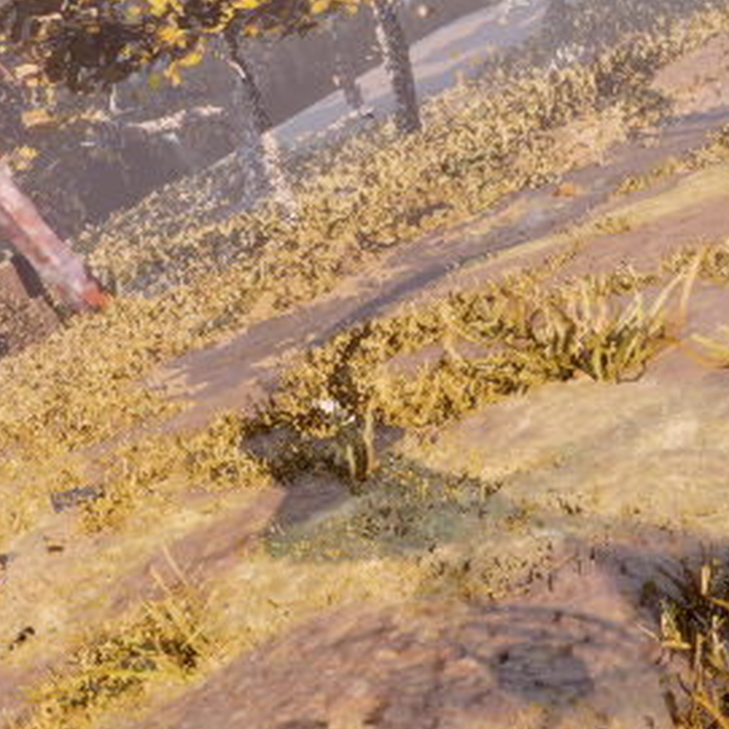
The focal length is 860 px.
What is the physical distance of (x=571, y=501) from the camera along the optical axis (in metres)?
8.22

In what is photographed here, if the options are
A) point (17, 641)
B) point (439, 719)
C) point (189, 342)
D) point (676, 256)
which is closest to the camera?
point (439, 719)

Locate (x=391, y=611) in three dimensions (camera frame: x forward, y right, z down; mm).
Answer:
(7429, 205, 2165)

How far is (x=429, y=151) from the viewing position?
42.5 metres

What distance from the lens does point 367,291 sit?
80.3 ft

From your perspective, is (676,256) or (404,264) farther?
(404,264)

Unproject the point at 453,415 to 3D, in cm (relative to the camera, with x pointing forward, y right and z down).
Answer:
(1136, 102, 72)

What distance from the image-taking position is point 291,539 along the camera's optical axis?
9.37 m

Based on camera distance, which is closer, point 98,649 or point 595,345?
point 98,649

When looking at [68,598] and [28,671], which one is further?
[68,598]

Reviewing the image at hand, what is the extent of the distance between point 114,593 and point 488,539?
4546 millimetres

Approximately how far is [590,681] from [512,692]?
1.61 ft

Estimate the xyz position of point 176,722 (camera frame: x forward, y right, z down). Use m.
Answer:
(6.88, -1.60, 3.07)

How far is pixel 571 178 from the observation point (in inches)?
1199

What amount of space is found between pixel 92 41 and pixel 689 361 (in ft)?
69.9

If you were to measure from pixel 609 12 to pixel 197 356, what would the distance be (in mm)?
61841

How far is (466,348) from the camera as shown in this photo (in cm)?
1425

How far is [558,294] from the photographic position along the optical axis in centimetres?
1489

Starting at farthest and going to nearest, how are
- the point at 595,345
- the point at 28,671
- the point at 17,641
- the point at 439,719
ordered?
the point at 595,345
the point at 17,641
the point at 28,671
the point at 439,719

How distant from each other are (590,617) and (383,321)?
10793mm

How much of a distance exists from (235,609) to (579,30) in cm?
7205

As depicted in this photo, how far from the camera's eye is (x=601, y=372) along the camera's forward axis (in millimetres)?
11101

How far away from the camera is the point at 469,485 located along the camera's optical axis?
365 inches
